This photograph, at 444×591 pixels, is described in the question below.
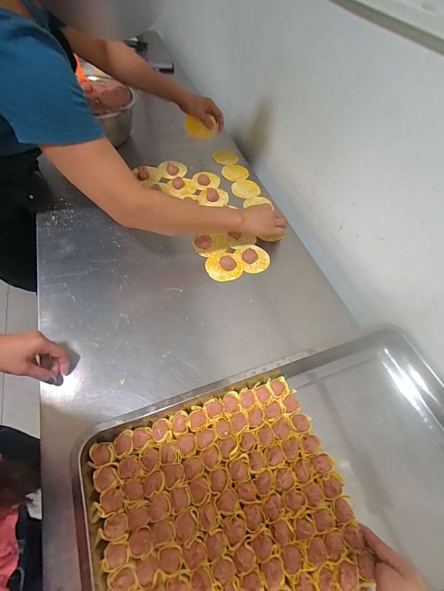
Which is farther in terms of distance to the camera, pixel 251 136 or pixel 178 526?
pixel 251 136

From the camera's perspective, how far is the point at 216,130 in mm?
816

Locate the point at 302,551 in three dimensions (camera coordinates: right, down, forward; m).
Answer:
(0.102, 0.327, 0.374)

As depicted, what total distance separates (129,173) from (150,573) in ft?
1.955

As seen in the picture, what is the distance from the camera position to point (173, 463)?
0.416 m

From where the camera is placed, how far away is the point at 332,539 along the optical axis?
38.1 cm

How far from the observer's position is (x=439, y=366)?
486mm

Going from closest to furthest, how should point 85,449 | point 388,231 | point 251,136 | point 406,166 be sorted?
point 85,449, point 406,166, point 388,231, point 251,136

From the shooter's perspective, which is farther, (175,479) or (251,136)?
(251,136)

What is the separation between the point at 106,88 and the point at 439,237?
3.091 ft

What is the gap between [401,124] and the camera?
0.466 metres

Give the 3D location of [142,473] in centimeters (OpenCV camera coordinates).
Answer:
(-11.1, 24.9, 41.0)

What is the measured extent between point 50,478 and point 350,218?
0.699 m

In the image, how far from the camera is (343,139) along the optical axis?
59.1 cm

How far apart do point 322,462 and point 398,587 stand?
0.471 feet

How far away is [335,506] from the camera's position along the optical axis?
40.5cm

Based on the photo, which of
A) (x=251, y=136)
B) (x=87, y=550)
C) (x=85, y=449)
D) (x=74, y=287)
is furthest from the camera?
(x=251, y=136)

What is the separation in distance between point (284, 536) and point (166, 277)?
48.1 cm

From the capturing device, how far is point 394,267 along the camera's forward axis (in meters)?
0.553

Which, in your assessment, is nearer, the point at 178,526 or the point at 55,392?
the point at 178,526

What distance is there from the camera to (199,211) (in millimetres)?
561

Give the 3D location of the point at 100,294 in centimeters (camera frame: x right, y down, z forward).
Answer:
(-24.6, -0.1, 59.5)

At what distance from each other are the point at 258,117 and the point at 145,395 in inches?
31.31
